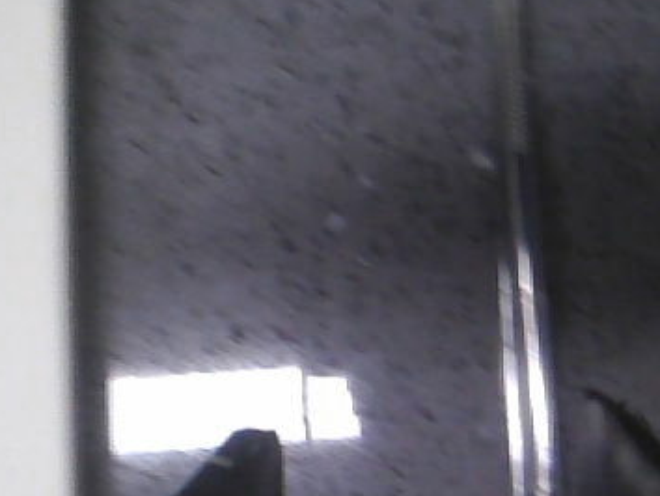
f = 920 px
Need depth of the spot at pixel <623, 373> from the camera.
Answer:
around 8.6 inches
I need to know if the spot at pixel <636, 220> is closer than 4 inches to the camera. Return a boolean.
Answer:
false
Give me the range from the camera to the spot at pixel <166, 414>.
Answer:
around 8.9 inches
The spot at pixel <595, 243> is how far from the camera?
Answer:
around 8.6 inches
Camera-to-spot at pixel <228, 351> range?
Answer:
around 8.8 inches
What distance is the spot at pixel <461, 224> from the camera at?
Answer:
around 8.6 inches
